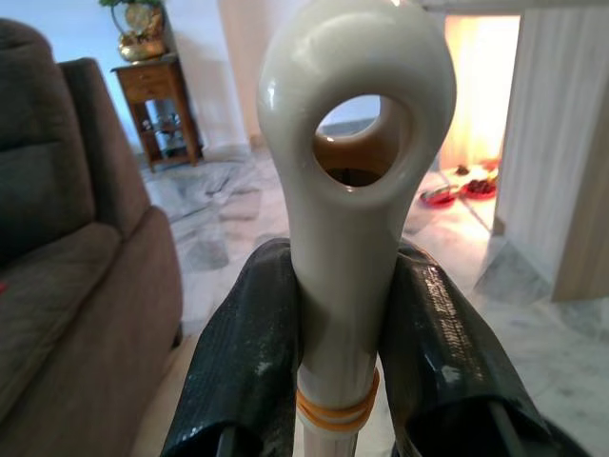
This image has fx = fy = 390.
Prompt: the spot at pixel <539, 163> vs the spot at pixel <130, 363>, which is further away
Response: spot at pixel <539, 163>

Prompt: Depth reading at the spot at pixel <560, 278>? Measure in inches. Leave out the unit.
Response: 44.7

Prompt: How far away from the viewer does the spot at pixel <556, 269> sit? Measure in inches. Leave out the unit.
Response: 44.6

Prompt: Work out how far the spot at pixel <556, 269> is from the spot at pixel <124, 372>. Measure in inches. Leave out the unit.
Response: 46.1

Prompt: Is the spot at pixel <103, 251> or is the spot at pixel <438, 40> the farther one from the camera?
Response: spot at pixel <103, 251>

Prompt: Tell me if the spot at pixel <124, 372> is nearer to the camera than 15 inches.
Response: no

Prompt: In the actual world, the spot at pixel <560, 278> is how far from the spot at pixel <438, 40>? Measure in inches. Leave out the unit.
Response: 51.2

